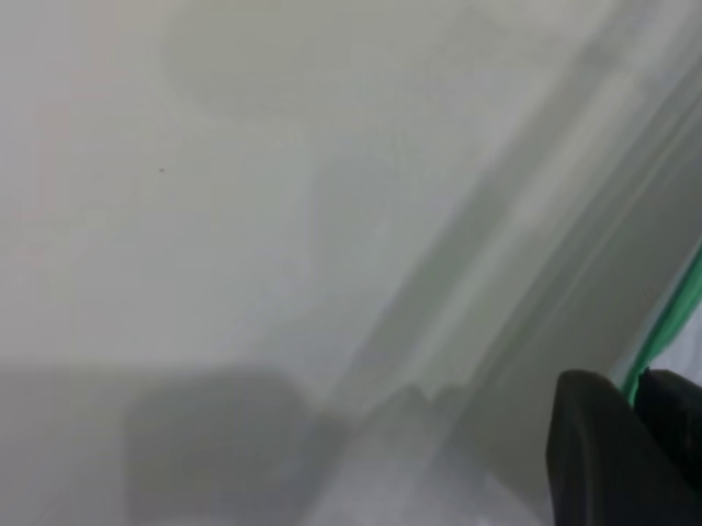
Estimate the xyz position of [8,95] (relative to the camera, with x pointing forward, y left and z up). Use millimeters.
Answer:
(145, 75, 38)

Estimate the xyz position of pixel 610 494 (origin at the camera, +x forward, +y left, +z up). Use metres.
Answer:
(0.087, -0.032, -0.029)

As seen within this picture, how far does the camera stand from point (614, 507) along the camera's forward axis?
0.08 meters

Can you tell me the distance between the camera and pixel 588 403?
11.4cm

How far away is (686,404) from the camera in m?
0.11

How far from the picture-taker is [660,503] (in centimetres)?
8.2

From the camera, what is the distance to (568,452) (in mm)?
127

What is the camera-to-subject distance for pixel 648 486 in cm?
8.7

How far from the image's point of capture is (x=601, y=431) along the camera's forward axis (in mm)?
104

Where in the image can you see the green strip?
(674,318)

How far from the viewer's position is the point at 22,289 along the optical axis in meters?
0.14
